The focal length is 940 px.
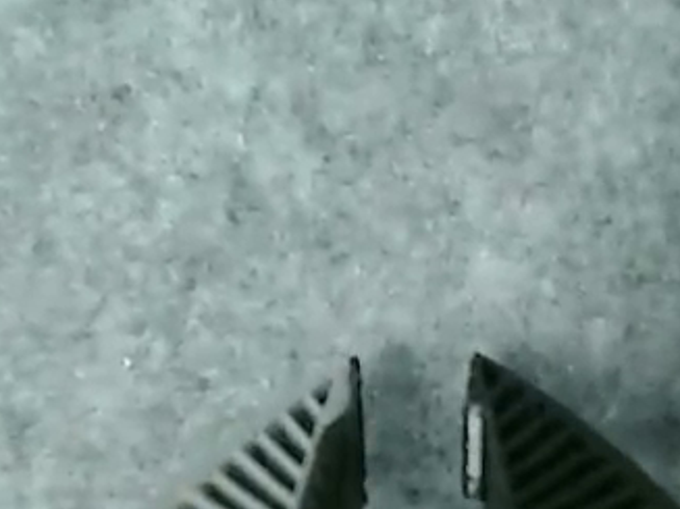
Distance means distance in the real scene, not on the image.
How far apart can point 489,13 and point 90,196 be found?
0.06 metres

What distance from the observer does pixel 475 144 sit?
13.9cm

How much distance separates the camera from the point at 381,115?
0.457 ft

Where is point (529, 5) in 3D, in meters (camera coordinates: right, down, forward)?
(0.028, -0.037, 0.138)

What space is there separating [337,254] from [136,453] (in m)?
0.04

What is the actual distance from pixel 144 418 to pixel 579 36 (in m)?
0.09

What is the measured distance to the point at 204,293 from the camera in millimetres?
141

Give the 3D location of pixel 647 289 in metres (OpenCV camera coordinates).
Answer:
(0.046, 0.005, 0.139)

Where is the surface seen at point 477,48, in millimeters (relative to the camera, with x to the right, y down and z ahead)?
(20, -30, 138)

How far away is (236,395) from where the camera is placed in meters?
0.14

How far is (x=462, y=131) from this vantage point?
13.9cm

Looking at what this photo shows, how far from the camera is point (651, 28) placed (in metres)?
0.14

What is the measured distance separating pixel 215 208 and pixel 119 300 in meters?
0.02

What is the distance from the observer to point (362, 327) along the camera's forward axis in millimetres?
140

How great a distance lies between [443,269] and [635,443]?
4.0cm

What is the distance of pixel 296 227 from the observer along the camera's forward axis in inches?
5.52

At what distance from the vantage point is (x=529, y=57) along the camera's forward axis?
0.14m

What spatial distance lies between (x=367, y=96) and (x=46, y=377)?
0.202 ft
